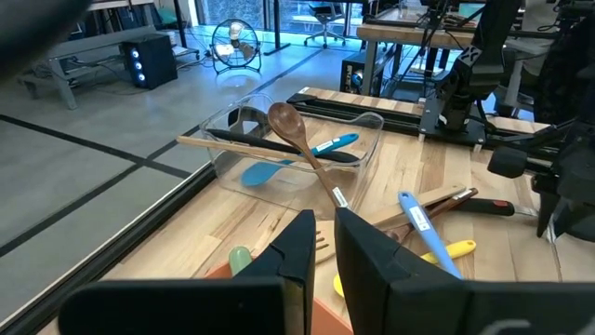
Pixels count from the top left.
Question: Say the depth of point column 350, row 24. In centimeters, please.
Answer: 427 centimetres

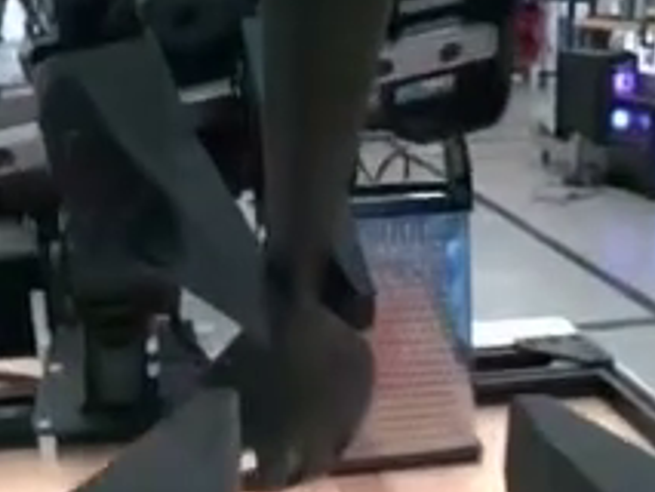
Question: Say the depth of point column 613, row 290. In centimeters, please.
Answer: 363 centimetres

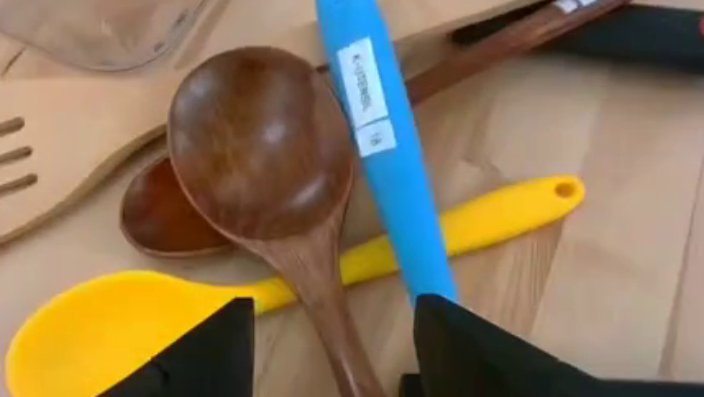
Question: Say the depth of point column 253, row 258. In centimeters, please.
Answer: 18 centimetres

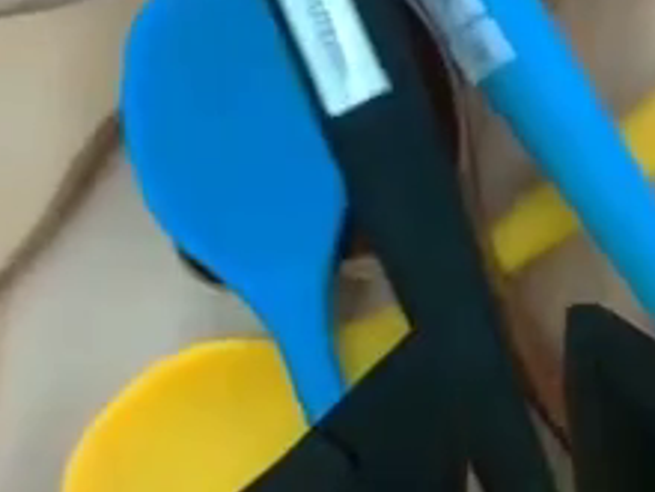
Question: Say the depth of point column 251, row 237. In centimeters, please.
Answer: 19 centimetres

